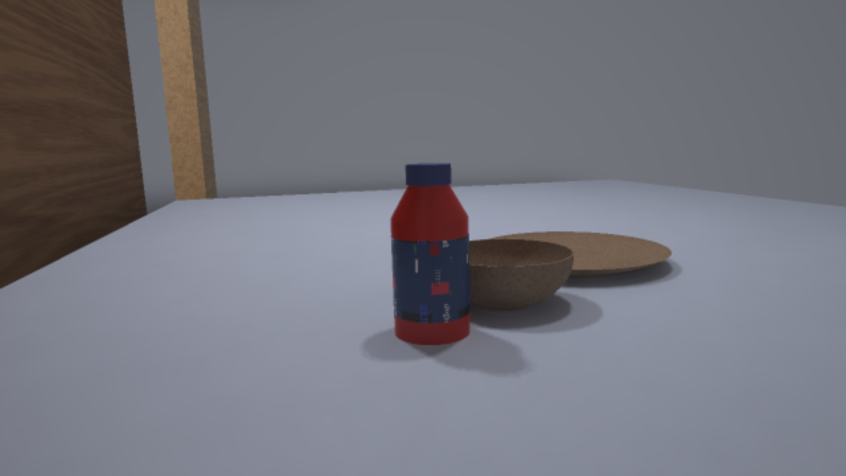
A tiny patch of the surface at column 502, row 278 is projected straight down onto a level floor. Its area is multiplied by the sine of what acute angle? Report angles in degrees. 9
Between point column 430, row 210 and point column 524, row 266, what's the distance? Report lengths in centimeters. 9
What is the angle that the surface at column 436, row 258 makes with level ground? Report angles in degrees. 90
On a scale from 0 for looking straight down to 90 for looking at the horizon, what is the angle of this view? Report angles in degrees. 80
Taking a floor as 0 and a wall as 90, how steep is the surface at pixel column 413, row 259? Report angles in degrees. 90
